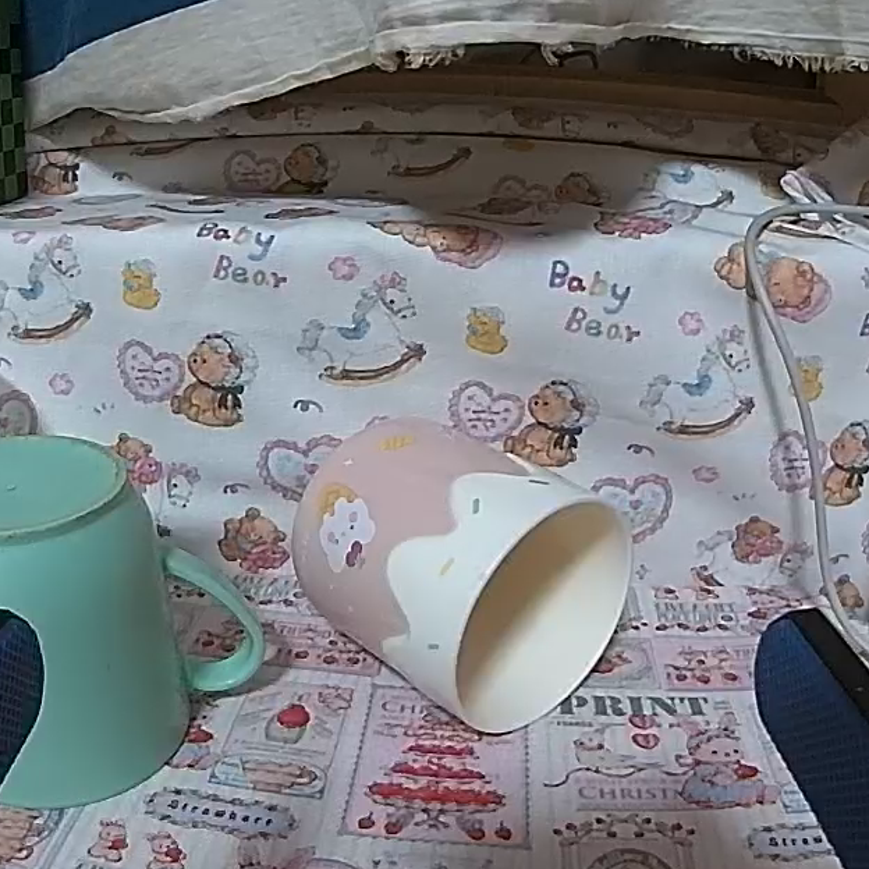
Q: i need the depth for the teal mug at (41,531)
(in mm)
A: 205 mm.
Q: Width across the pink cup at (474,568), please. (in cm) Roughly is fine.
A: 7 cm.
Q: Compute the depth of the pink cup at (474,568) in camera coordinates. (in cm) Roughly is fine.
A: 23 cm.
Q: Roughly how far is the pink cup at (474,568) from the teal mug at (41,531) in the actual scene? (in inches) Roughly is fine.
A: 5 in.
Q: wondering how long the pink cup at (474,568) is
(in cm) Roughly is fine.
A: 12 cm.
